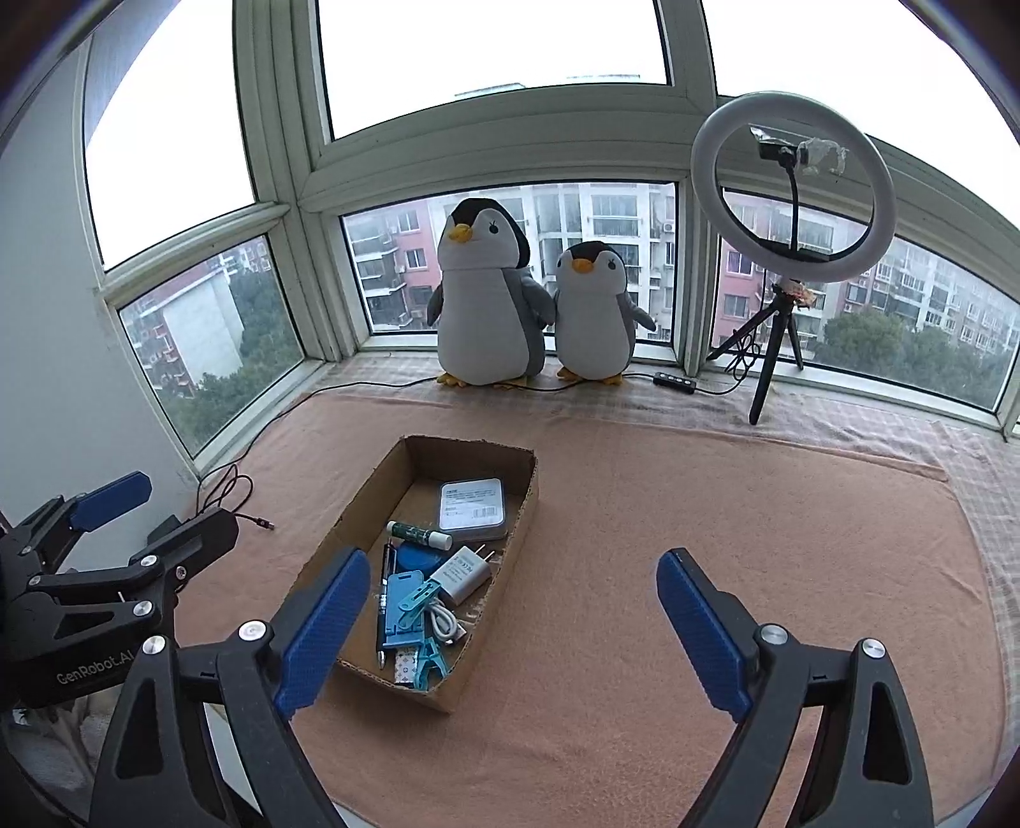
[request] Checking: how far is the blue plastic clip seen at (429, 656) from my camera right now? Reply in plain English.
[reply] About 28.5 cm.
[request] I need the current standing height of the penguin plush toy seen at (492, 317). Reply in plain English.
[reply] It's 27.4 cm tall.
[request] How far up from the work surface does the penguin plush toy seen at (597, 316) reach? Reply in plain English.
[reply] It's 20.2 cm tall.
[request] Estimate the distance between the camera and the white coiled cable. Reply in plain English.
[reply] Roughly 30.5 cm.
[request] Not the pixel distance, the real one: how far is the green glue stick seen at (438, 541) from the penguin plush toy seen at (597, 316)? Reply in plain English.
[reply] They're about 37.4 cm apart.
